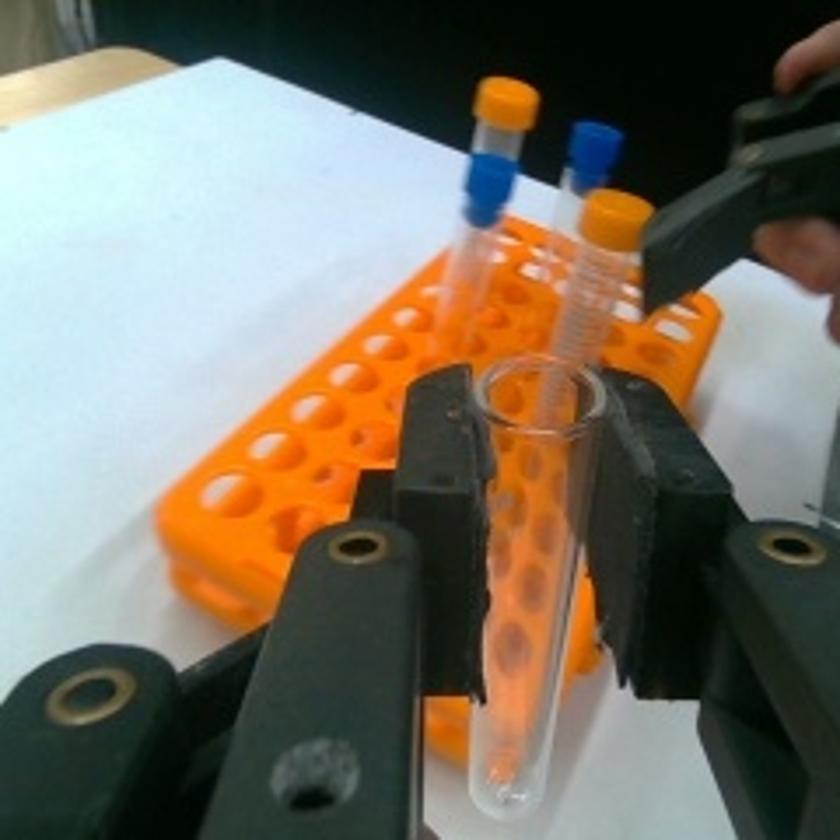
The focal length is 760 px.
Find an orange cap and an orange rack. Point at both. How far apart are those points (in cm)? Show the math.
Orange cap: at (614, 218), depth ≈ 21.5 cm
Orange rack: at (267, 488), depth ≈ 22.4 cm
Gap across the image ≈ 12.7 cm
Depth gap = 22.4 - 21.5 = 0.9 cm
Straight-line distance = √(gap across the image² + depth gap²) = √(12.7² + 0.9²) = 12.7 cm
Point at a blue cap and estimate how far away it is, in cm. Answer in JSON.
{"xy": [491, 169], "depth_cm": 23.1}
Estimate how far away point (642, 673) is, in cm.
8.7
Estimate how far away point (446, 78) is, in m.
1.158
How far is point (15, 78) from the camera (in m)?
0.541
